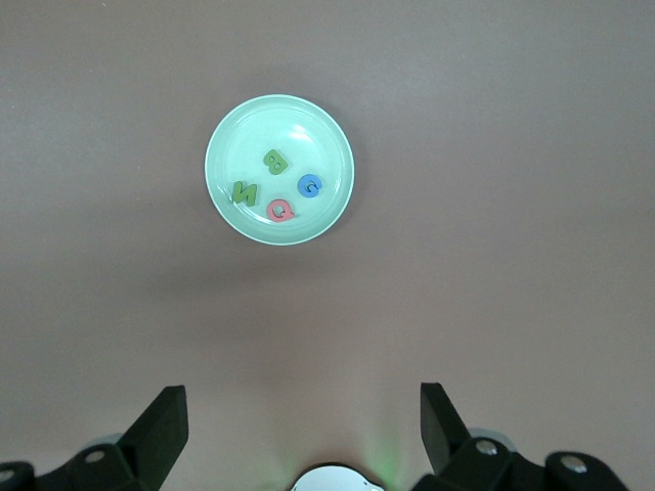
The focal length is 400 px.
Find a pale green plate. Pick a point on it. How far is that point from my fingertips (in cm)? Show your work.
Where the fingertips would meet: pixel (303, 391), depth ≈ 16.4 cm
Pale green plate: pixel (288, 125), depth ≈ 52.7 cm
Forward = object depth - fingertip depth = 52.7 - 16.4 = 36.3 cm
Right of the fingertips ≈ -4.5 cm
Down from the fingertips ≈ -22.2 cm
Total distance = √(forward² + right² + down²) = √(36.3² + (-4.5)² + (-22.2)²) = 42.8 cm
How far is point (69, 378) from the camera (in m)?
0.641
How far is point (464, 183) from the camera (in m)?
0.552
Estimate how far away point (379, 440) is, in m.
0.676
